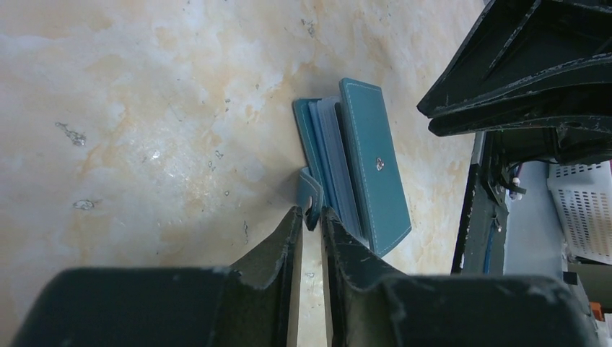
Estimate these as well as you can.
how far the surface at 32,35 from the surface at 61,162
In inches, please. 1.7
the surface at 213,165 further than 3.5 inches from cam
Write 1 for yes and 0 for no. 1
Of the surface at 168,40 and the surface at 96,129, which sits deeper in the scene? surface at 168,40
